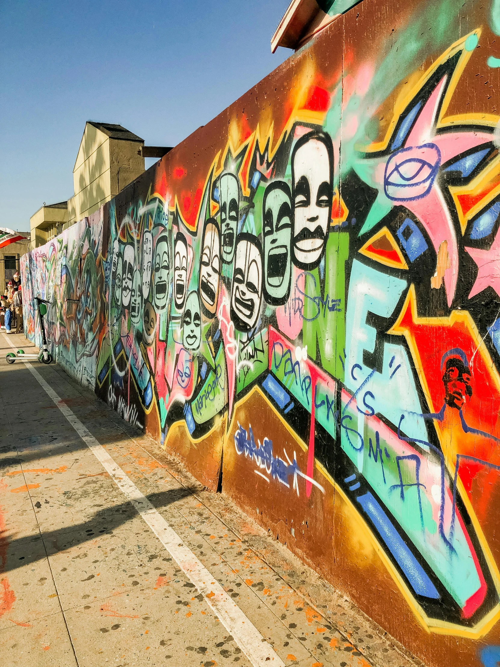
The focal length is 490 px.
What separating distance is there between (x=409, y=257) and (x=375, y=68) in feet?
3.32

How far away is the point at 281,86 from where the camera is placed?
336 cm

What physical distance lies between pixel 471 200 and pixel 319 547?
2.16 meters

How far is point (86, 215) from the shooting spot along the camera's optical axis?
17.3 meters

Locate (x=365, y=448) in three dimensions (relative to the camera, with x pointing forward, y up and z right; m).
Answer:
(2.61, -0.61, 0.61)

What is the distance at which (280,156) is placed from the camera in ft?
11.0

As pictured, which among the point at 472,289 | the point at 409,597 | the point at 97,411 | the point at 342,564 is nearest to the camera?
the point at 472,289

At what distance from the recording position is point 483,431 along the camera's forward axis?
1957 millimetres

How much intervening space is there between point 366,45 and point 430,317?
1.49m

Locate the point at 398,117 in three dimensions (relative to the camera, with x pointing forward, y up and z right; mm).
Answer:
(2336, 1025, 704)

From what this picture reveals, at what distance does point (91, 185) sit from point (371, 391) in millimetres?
15670

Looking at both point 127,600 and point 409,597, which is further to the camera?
point 127,600

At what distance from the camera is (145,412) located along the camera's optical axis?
646cm

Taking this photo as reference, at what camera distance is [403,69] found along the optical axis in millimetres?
2316

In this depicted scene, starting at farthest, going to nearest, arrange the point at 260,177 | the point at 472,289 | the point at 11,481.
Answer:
the point at 11,481, the point at 260,177, the point at 472,289

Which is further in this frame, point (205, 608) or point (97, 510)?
point (97, 510)

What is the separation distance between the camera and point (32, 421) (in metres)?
7.24

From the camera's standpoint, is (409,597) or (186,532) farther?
(186,532)

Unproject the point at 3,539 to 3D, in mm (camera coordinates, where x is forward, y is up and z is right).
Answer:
(3734, -1561, -1869)

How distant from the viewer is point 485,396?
1.95 metres

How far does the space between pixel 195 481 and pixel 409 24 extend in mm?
4032

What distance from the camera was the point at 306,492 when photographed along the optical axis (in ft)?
10.3

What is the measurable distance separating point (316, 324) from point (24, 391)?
8.25m
